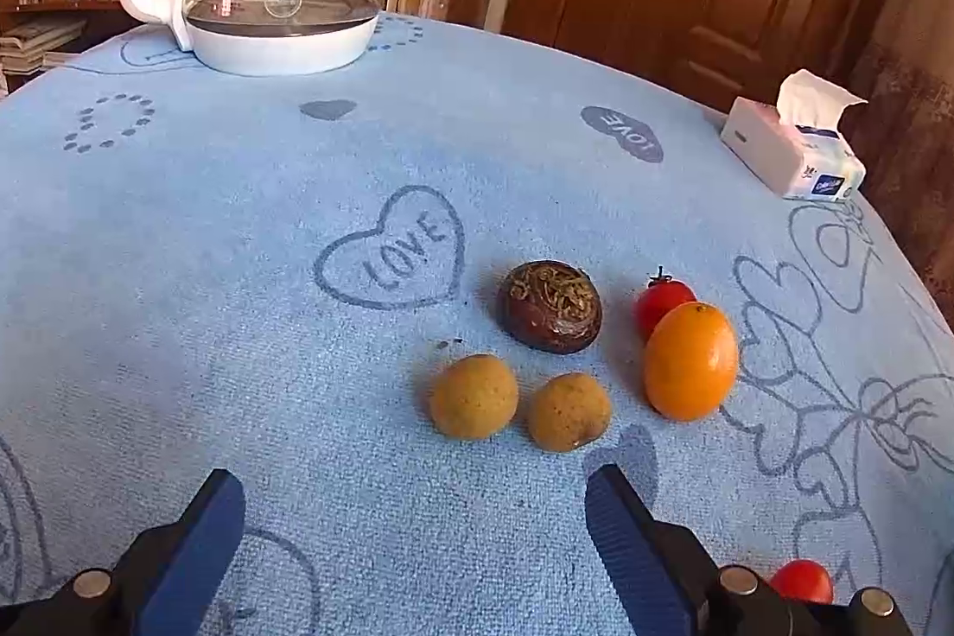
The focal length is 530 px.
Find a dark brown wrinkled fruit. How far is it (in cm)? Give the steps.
Pixel: (547, 302)
Edge pixels: (499, 292), (601, 319)
Apparent size = √((601 − 499)² + (319 − 292)²) = 106 px
True size ≈ 4.1 cm
Distance from the camera = focal length × true size / apparent size = 530 × 4.1 / 106 = 20.5 cm
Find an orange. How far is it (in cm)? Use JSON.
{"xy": [690, 348], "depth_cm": 16.8}
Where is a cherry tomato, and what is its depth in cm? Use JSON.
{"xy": [662, 294], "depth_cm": 20.4}
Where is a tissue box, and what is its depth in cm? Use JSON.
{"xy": [801, 165], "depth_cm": 32.2}
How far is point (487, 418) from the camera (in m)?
0.16
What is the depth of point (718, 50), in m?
0.93
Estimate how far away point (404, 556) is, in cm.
14.0
